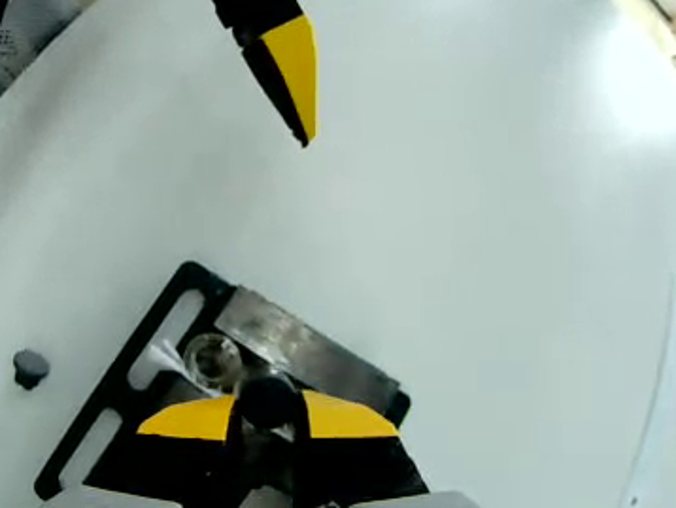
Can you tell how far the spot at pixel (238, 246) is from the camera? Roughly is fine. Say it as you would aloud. Twenty centimetres
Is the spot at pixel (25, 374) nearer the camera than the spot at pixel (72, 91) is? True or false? True
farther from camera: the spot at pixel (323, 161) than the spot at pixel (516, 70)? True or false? False
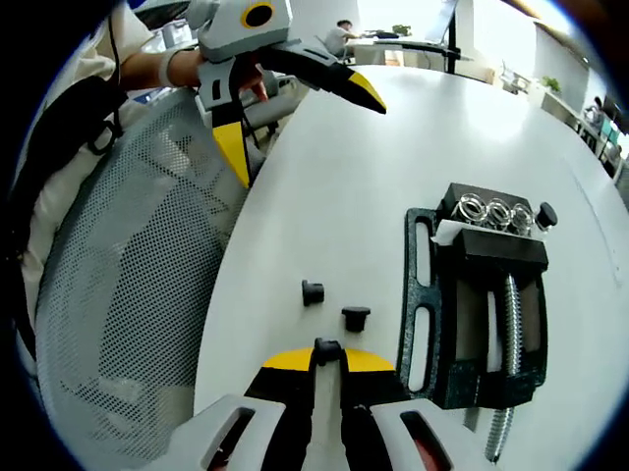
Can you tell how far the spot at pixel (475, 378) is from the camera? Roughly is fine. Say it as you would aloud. Eight centimetres
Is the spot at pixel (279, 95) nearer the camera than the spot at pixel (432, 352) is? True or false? False
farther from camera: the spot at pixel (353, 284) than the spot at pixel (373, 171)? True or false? False
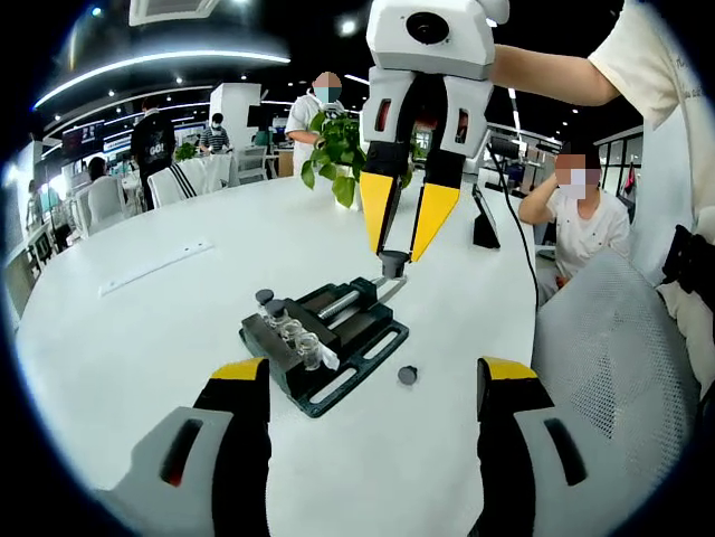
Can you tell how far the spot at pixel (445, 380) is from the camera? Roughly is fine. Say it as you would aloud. Twenty-one centimetres
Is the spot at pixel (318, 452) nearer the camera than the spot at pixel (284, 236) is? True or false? True
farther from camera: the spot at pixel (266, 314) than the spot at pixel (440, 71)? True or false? True
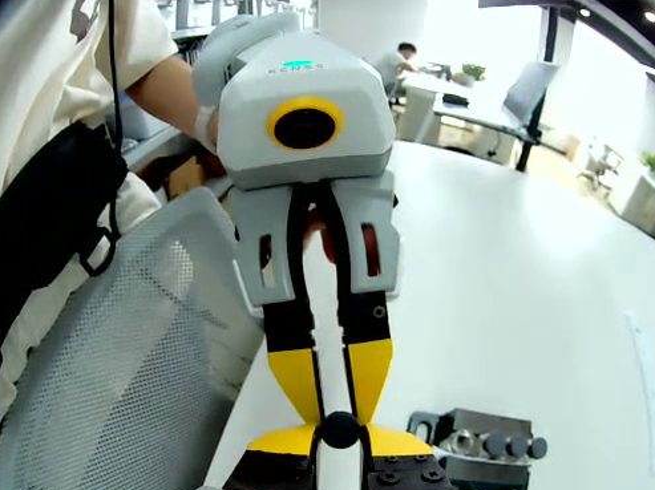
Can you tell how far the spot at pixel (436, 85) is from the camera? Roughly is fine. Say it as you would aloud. Two hundred twenty-one centimetres
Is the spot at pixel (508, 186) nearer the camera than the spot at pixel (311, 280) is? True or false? False
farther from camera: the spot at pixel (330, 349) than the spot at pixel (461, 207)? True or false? False
